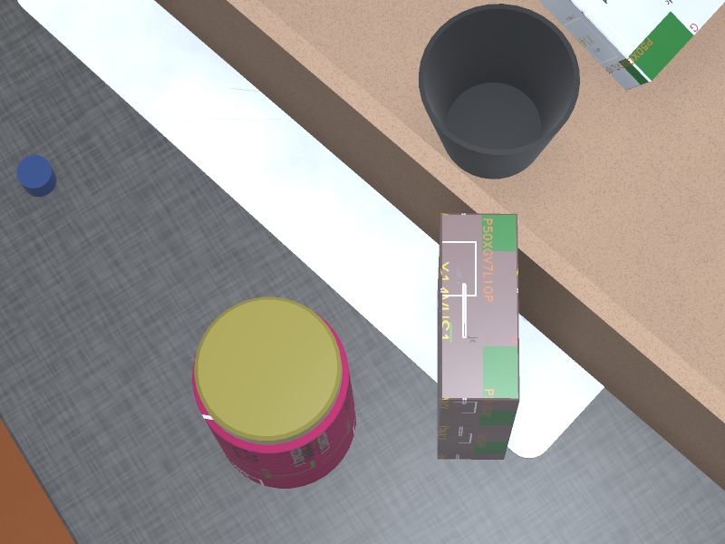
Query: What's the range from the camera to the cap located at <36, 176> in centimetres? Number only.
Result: 110.9
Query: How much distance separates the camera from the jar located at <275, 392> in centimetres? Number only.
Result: 94.1
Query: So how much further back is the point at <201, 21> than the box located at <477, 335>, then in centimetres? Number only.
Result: 19.1
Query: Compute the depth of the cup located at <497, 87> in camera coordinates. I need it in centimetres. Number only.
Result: 112.6
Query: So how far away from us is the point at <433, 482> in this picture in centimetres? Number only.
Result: 107.1
